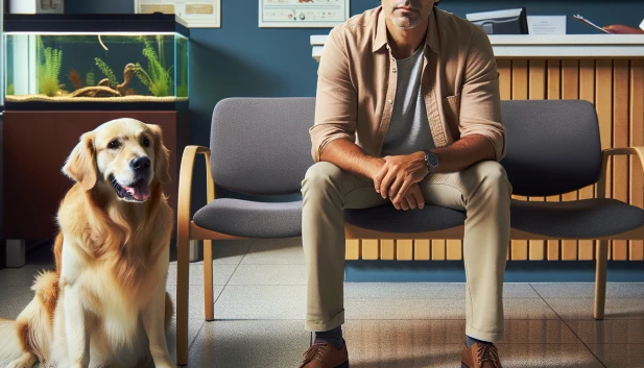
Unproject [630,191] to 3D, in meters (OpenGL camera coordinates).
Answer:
(1.33, -0.03, -3.52)

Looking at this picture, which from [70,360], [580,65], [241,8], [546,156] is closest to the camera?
[70,360]

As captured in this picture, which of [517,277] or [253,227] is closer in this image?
[253,227]

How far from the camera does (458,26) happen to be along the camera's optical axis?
97.1 inches

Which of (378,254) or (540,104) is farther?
(378,254)

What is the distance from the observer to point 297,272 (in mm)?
3990

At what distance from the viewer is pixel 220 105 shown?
114 inches

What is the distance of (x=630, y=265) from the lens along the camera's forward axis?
3637 millimetres

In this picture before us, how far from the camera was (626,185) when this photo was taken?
138 inches

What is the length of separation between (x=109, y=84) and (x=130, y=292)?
89.2 inches

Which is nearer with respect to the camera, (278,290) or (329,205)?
(329,205)

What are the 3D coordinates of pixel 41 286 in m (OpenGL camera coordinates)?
(-0.79, -0.29, -2.32)

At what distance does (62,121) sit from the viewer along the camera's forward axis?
408 cm

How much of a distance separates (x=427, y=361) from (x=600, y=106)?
5.12ft

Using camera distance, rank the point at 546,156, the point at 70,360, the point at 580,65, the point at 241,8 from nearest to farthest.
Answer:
the point at 70,360 < the point at 546,156 < the point at 580,65 < the point at 241,8

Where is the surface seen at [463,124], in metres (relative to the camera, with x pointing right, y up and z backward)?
(0.42, 0.18, -2.41)

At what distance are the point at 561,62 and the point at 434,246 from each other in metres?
0.96

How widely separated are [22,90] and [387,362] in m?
2.55

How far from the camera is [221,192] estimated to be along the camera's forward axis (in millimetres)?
5093

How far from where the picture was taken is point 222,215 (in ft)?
8.05

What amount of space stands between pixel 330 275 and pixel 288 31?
3.26 metres

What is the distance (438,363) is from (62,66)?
2.62m

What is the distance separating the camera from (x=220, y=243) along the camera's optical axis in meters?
4.95
